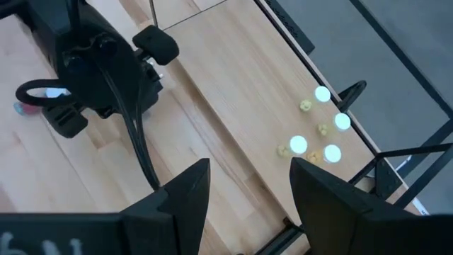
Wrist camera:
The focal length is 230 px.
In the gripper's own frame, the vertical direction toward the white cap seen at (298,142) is down.
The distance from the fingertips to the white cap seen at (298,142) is 23.8 cm.
